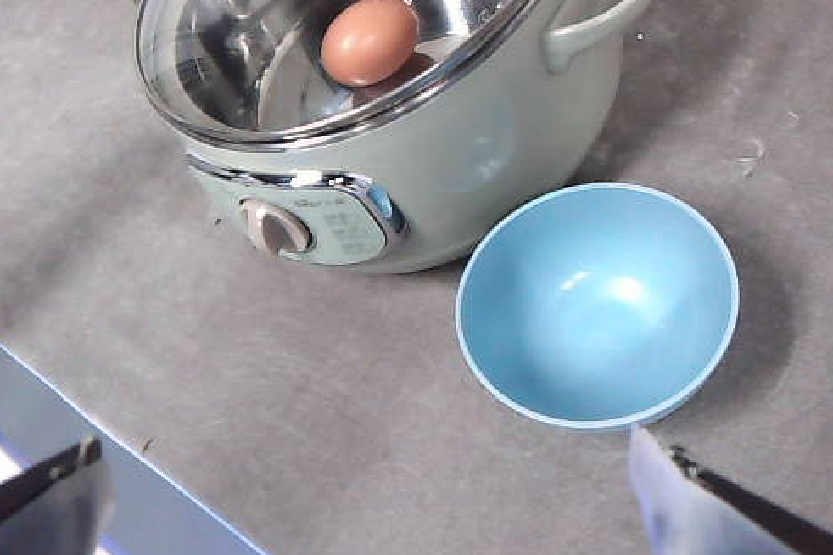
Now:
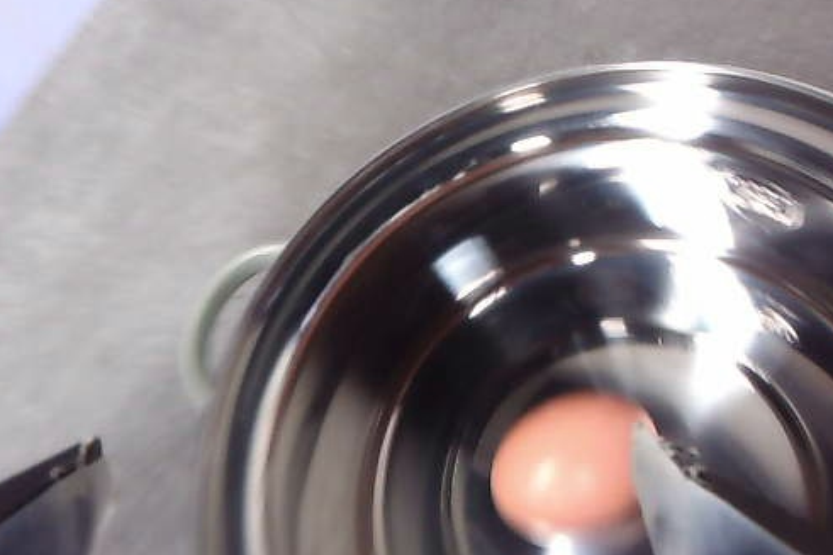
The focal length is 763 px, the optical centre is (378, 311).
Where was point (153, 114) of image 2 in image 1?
out of view
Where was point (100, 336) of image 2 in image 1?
[62, 108]
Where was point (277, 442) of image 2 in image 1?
[188, 31]
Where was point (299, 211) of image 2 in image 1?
hidden
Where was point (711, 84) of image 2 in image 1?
out of view
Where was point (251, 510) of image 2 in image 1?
[172, 56]
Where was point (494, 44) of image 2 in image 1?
out of view
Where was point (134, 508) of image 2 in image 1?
[91, 201]
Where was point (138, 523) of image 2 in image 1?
[94, 209]
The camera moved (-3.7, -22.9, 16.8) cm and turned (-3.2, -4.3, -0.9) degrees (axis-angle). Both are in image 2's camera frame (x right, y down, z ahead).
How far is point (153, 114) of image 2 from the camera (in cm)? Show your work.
Same point in image 1: out of view, so can't triangulate
Depth ≈ 56.0 cm
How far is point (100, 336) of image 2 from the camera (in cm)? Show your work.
Same point in image 1: (62, 108)
Lens distortion: small
Without the rotation = (62, 108) rotated by (3.2, 4.3, 0.9) degrees = (126, 63)
Parallax in y = 63 - 336 = -273 px
Pixels from centre = 63 - 311 = -248 px
Depth = (focal length * move down - pixels from centre * move ahead) / parallax = (763 * (-22.9) - (-248) * 16.8) / (-273) = (-17472.7 - (-4166.4)) / (-273) = -13306.3 / (-273) = 48.7 cm
